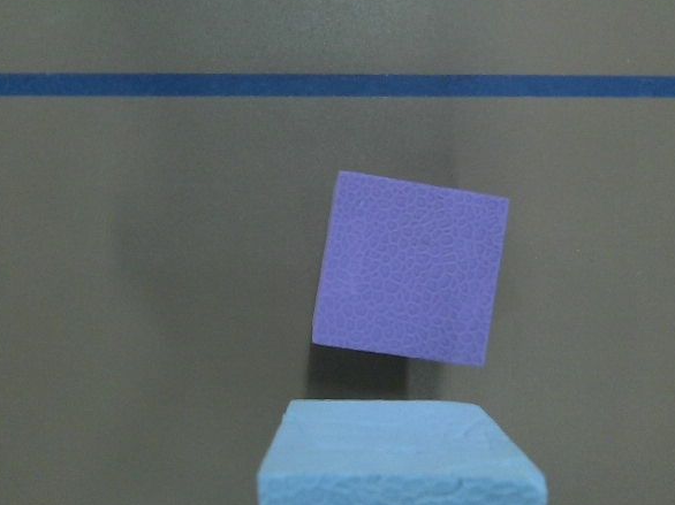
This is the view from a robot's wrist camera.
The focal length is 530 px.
[request] How much distance separates the camera from the spot at (467, 383)?
A. 14.3 centimetres
B. 24.7 centimetres
C. 42.6 centimetres
D. 73.7 centimetres
[reply] B.
[request] Is distance camera to the spot at (531, 320) smaller than 60 centimetres?
A. No
B. Yes
[reply] B.
[request] Does the spot at (241, 76) lie beyond 20 centimetres of the camera?
A. No
B. Yes
[reply] B.
[request] Could you tell me how far apart the spot at (54, 360) and the spot at (666, 27) really are?
A. 32.0 centimetres
B. 15.8 centimetres
[reply] A.
